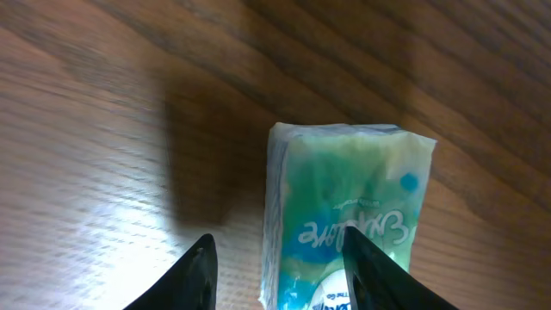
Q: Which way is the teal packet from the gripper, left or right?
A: Right!
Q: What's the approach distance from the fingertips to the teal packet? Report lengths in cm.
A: Around 0.8cm to go.
